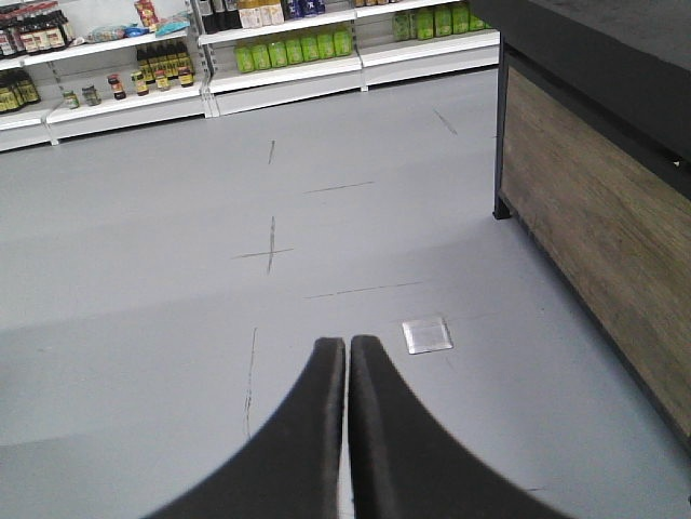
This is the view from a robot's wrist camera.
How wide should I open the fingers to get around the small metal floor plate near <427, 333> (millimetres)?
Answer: Somewhere near 118 millimetres.
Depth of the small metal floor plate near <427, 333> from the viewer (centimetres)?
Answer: It's 143.4 centimetres away.
